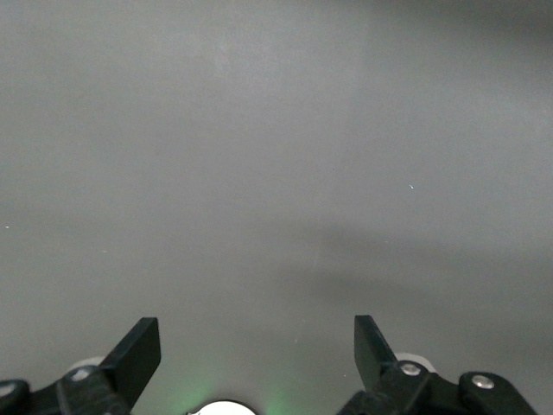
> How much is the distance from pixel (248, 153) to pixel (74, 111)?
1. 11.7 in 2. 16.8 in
1
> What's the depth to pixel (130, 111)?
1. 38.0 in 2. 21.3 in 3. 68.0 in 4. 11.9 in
2
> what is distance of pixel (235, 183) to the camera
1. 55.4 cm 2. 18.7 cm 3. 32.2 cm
1
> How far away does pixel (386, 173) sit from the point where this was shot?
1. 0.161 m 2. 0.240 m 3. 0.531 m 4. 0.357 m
3
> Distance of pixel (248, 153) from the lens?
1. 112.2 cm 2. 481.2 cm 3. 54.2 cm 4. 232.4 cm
3
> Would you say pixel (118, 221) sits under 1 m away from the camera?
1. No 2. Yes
2
